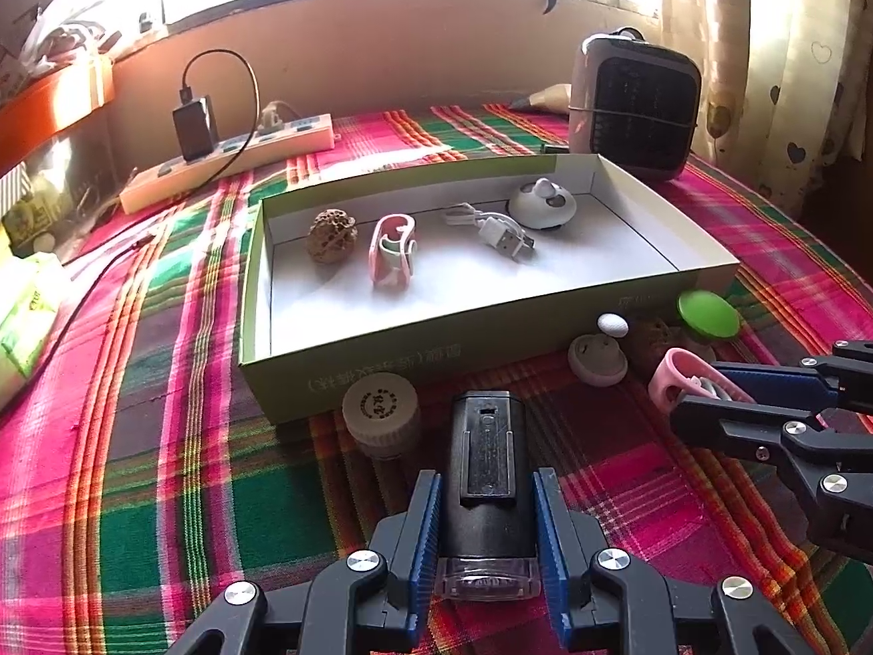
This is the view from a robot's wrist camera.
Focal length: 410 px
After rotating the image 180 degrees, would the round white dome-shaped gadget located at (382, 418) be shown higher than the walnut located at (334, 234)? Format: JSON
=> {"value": "yes"}
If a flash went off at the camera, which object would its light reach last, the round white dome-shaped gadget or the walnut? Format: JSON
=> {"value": "the walnut"}
